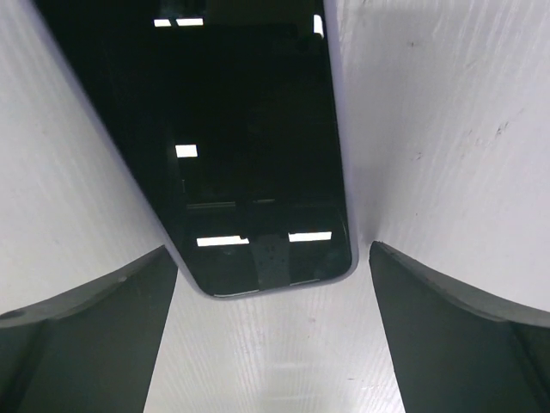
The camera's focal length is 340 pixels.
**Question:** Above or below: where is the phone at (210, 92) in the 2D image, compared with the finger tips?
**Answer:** Above.

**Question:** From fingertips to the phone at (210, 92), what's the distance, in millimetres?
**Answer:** Approx. 75 mm.

